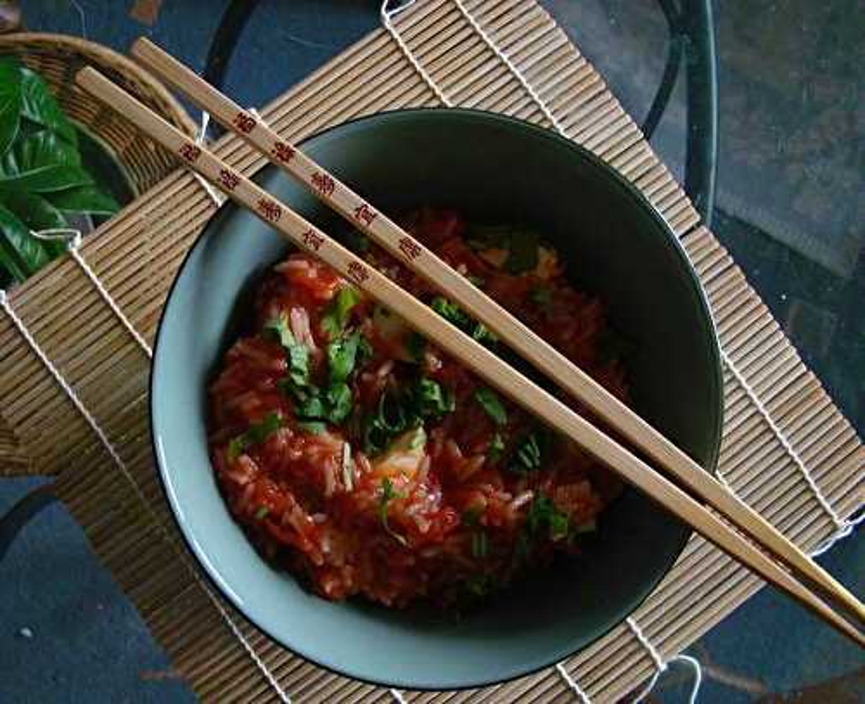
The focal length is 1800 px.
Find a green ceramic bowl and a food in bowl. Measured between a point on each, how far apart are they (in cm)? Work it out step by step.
Green ceramic bowl: pixel (592, 256), depth ≈ 54.7 cm
Food in bowl: pixel (407, 428), depth ≈ 52.4 cm
Gap across the image ≈ 7.6 cm
Depth gap = 54.7 - 52.4 = 2.3 cm
Distance = √(gap across the image² + depth gap²) = √(7.6² + 2.3²) = 7.9 cm
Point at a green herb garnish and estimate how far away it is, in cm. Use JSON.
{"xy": [291, 352], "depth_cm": 52.1}
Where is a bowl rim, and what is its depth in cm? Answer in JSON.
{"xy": [615, 180], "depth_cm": 51.9}
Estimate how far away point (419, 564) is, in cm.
53.0
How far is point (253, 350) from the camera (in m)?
0.527
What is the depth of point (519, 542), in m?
0.531
